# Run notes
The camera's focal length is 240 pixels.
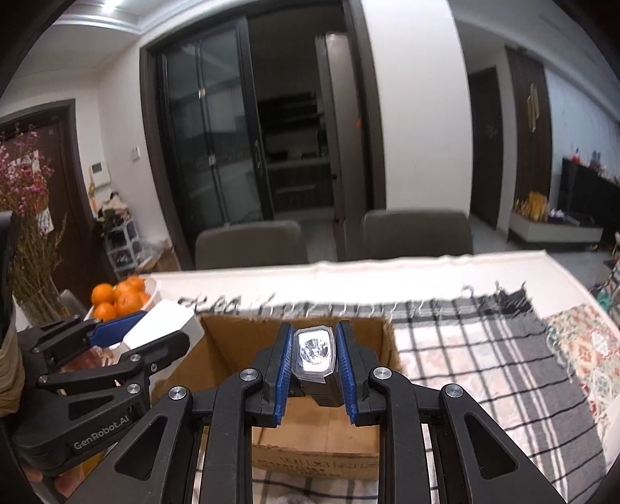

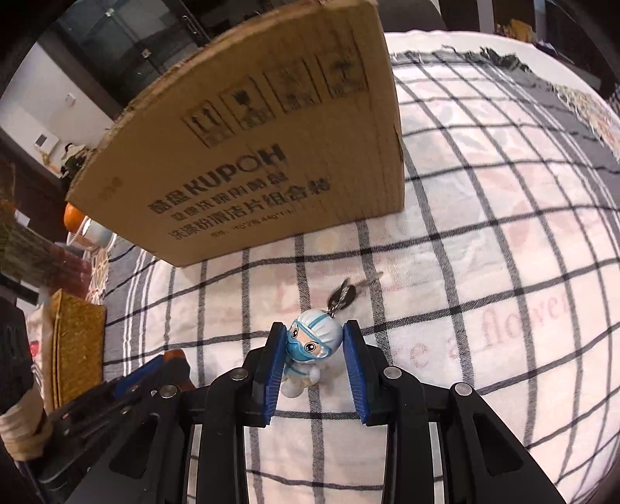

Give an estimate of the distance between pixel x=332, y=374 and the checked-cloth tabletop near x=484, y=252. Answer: I'd say 13.8 cm.
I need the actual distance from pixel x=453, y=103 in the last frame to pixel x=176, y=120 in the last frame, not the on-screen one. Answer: ~28.6 cm
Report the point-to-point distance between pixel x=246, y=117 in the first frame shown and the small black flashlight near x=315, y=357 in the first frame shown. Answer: They're about 152.6 cm apart.
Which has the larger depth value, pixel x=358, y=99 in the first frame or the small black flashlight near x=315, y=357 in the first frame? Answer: I think pixel x=358, y=99 in the first frame.
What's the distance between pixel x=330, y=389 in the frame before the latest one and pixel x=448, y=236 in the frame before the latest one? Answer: The distance is about 69.4 cm.
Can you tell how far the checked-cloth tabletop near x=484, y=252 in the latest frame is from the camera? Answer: It's 14.0 cm away.
